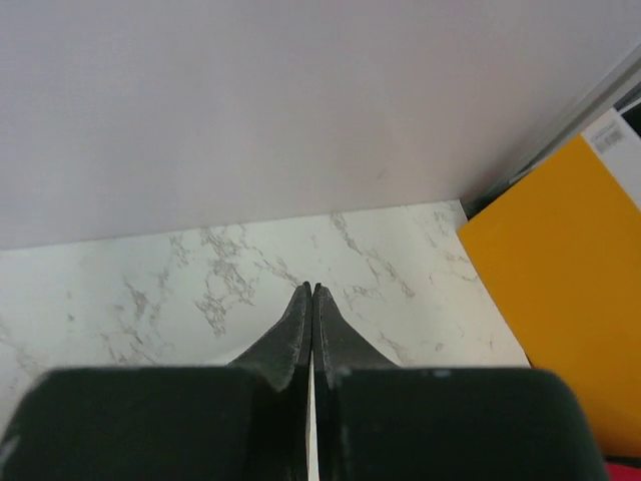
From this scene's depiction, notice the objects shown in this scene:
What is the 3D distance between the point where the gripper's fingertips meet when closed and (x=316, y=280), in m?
0.33

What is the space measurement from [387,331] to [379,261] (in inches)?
3.62

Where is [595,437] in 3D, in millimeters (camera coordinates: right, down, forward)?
(317, 224, 444)

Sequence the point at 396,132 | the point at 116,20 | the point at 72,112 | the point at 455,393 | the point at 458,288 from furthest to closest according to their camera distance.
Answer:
the point at 458,288
the point at 396,132
the point at 72,112
the point at 116,20
the point at 455,393

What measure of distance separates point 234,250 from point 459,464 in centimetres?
46.5

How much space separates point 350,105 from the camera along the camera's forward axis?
353mm

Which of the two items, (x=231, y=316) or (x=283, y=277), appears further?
(x=283, y=277)

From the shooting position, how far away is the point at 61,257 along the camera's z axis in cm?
43.7

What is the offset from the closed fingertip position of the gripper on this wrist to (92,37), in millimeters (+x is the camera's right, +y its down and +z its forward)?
(-140, -149, 95)

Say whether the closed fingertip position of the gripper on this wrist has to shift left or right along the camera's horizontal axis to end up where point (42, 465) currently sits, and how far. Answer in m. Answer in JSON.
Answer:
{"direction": "left", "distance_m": 0.019}

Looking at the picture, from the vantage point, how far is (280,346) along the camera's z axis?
0.294 ft

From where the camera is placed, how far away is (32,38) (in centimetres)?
23.6

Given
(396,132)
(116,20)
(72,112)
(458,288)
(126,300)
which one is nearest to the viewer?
(116,20)

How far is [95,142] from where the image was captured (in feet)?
1.05

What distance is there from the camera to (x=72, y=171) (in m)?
0.34

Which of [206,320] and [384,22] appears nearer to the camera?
[384,22]

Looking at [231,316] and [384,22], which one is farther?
[231,316]

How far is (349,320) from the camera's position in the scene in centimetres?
46.7

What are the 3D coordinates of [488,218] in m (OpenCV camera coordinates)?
(0.218, -0.029, 0.501)

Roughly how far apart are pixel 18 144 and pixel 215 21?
18.9 cm

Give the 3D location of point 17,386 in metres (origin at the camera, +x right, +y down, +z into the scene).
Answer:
(-0.292, 0.140, 0.375)

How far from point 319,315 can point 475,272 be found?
0.47 m

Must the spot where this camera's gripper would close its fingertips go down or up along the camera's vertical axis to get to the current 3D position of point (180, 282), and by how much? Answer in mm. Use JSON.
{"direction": "down", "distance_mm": 26}

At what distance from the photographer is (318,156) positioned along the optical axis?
410 millimetres

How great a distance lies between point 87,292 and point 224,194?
184mm

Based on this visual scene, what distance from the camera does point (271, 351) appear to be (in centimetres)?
8.7

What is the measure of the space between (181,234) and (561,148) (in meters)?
0.44
